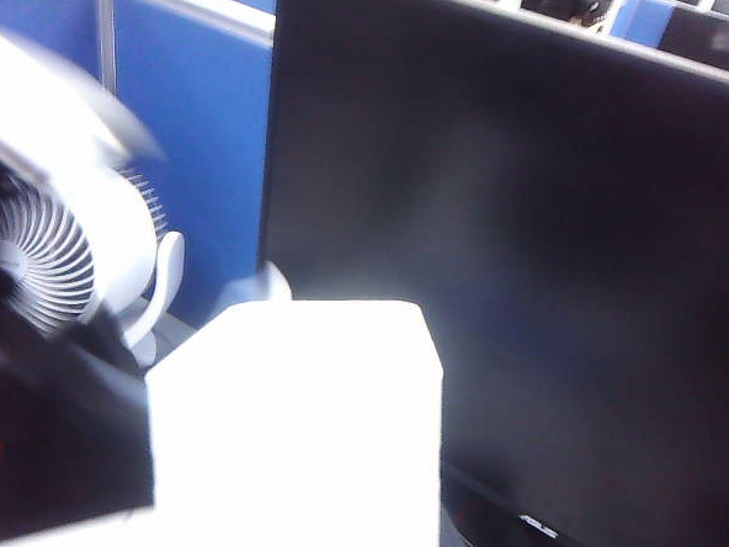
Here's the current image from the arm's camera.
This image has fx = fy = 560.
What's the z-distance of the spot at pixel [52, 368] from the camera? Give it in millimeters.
The depth is 161 mm.
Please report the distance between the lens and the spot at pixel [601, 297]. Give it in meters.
About 0.345 m from the camera.
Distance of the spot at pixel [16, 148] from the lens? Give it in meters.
The spot at pixel [16, 148] sits about 0.140 m away.
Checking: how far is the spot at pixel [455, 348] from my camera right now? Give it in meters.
That's 0.424 m.
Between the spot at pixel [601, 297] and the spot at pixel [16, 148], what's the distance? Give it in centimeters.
It's about 31.3 cm.
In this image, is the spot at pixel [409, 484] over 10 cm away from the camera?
No
